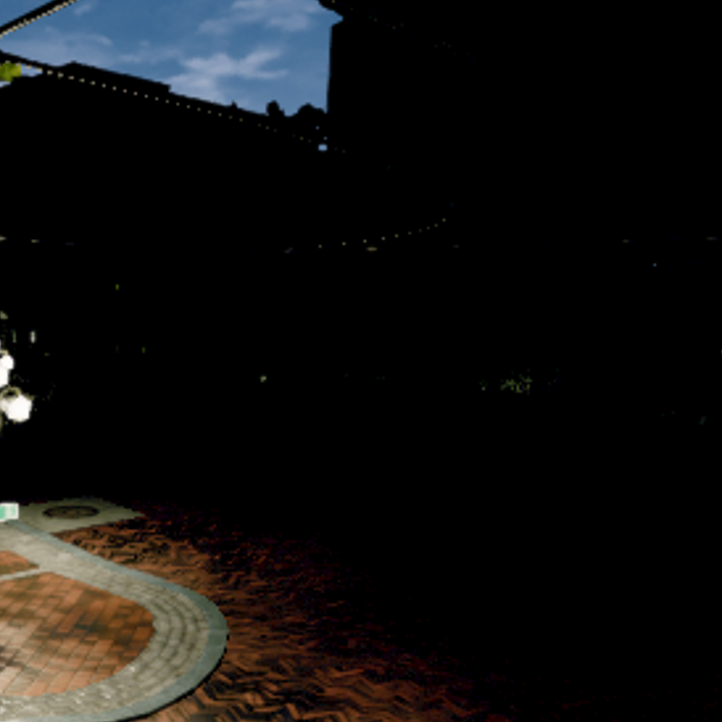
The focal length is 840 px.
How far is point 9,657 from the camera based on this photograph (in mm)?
9345

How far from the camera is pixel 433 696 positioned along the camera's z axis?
370 inches

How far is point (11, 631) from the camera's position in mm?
10019

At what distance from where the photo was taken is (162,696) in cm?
879

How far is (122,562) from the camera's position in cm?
1328

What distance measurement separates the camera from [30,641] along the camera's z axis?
983 cm
